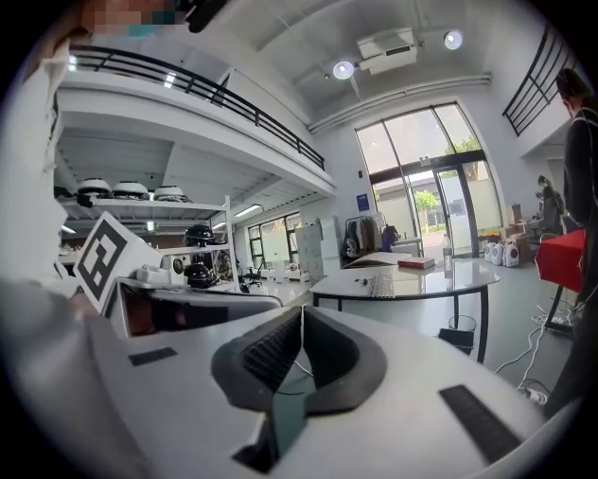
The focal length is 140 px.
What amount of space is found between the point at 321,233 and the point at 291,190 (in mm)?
1466

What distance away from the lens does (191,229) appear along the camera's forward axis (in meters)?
1.305

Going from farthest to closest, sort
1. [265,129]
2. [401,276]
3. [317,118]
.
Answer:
[317,118], [265,129], [401,276]

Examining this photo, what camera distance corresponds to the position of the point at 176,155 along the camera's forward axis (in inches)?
59.88

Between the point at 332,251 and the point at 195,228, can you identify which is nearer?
the point at 195,228

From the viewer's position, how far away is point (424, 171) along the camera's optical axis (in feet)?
9.445

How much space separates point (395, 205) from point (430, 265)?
10.650 ft

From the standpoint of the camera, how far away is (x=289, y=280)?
5.047 m

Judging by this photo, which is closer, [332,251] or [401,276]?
[401,276]

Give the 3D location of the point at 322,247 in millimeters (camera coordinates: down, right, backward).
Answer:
(220, 631, -3872)

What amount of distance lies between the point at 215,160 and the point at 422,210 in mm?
4735

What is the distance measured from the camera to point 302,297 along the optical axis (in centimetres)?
332.9

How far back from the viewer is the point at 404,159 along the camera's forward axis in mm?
3147

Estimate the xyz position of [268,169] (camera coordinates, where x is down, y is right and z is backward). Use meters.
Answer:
(-1.104, -0.487, -2.116)

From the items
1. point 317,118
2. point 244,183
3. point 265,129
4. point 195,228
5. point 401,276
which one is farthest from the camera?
point 317,118

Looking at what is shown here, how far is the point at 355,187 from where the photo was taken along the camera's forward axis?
145.91 inches

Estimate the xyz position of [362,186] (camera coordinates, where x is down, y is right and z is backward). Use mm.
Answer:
(-1455, 1739, -3587)

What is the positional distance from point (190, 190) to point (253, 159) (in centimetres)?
206.8

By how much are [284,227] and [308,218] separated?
1274mm

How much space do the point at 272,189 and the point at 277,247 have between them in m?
2.608

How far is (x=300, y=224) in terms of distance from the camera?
5148 millimetres

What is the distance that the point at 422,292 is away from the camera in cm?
51.4
